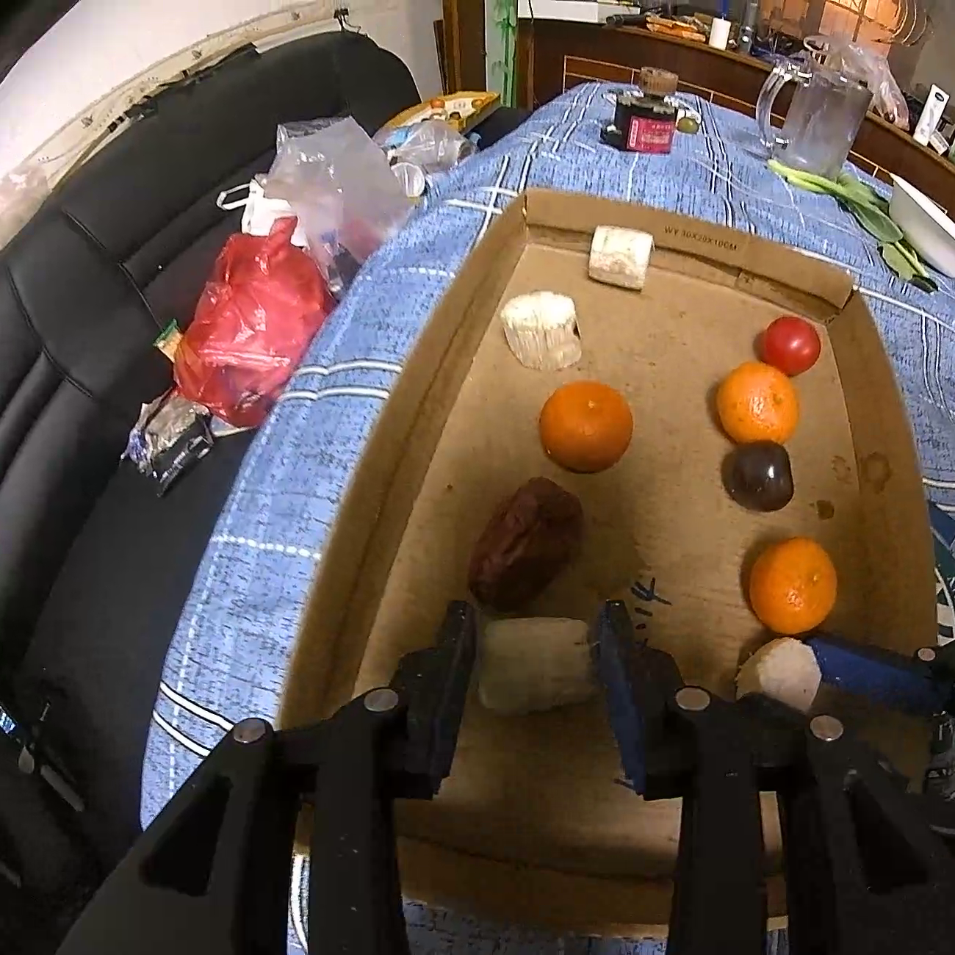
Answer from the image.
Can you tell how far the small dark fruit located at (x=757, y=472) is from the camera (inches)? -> 5.9
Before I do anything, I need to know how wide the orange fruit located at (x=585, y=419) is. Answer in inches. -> 1.3
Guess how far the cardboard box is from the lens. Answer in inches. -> 4.4
